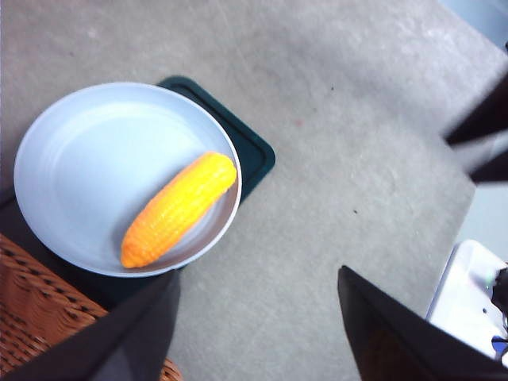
**Tell me the width of the corn in the real world. In cm, please. Number only.**
4.4

**If you measured the corn with a tape, what would you get along its longest side in cm? Number only.**
13.7

**Find which of the corn and the basket lies farther from the camera.**
corn

**Say how far the light blue plate seen at 101,151 is from the corn seen at 175,209. In cm, please. Number only.**
11.1

